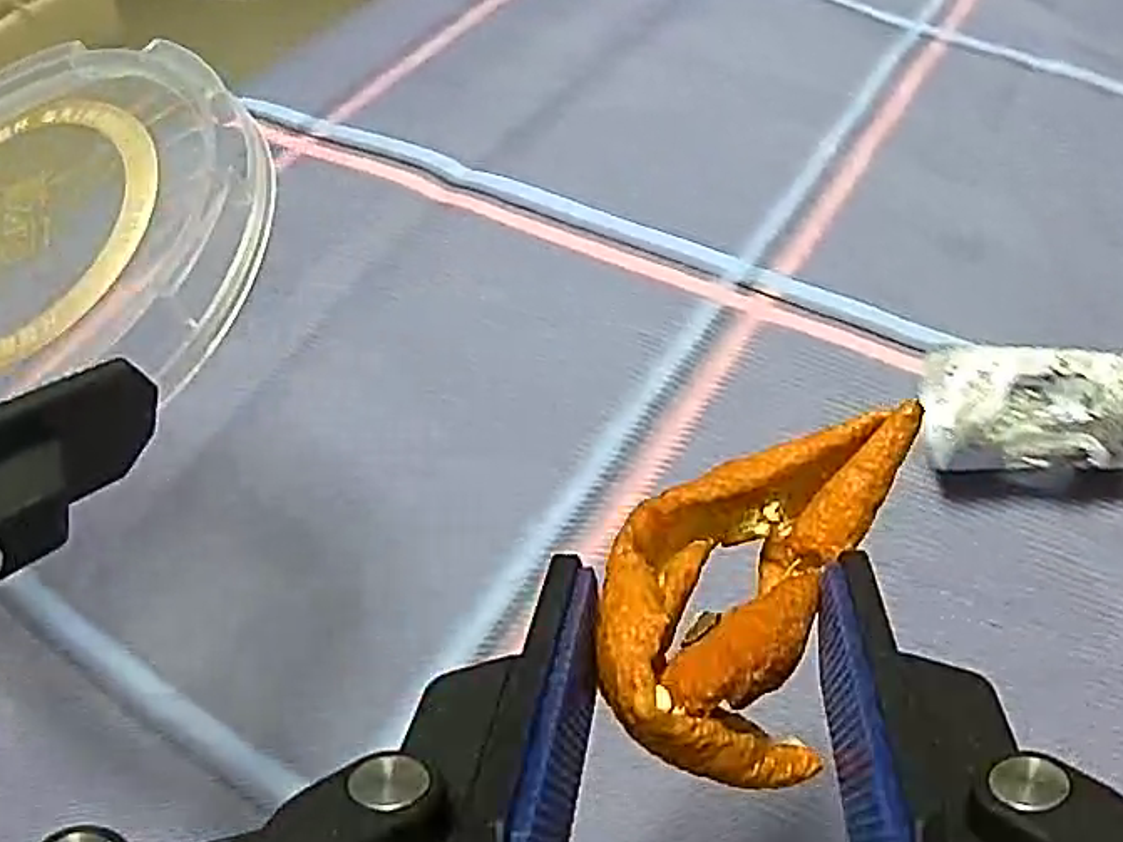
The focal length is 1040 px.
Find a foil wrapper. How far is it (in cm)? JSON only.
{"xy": [1005, 410], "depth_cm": 22.1}
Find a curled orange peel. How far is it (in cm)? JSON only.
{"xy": [799, 501], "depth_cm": 13.2}
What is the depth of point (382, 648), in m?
0.20
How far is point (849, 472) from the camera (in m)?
0.13
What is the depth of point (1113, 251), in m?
0.29
